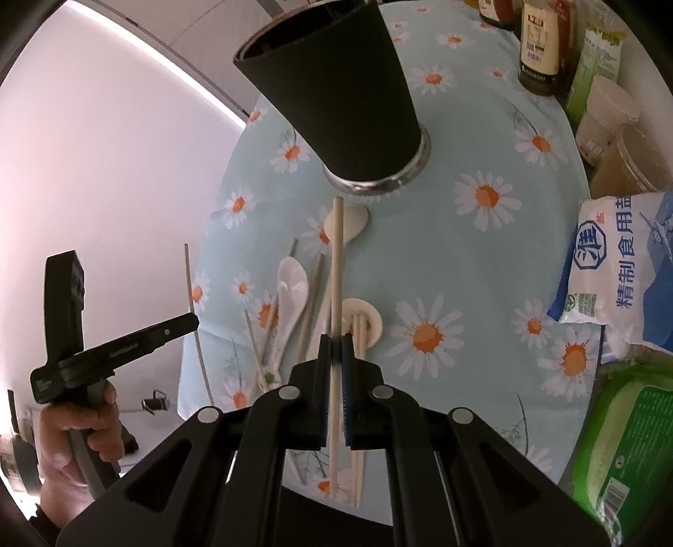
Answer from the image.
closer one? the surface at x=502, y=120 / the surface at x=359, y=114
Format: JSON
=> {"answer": "surface at x=359, y=114"}
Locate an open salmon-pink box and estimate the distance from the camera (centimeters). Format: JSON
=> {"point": null, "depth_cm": null}
